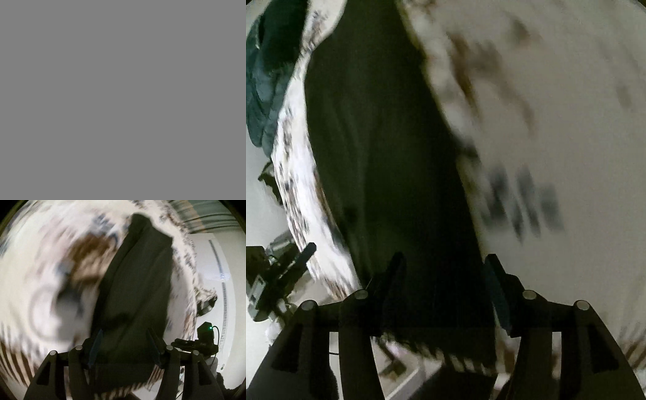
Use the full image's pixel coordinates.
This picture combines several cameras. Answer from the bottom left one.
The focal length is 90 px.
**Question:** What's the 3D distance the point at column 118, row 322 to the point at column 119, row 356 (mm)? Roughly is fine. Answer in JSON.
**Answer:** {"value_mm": 87}

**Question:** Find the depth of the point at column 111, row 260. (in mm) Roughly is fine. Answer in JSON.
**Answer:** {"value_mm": 191}

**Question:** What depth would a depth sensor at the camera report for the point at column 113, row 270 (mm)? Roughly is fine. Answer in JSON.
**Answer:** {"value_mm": 196}

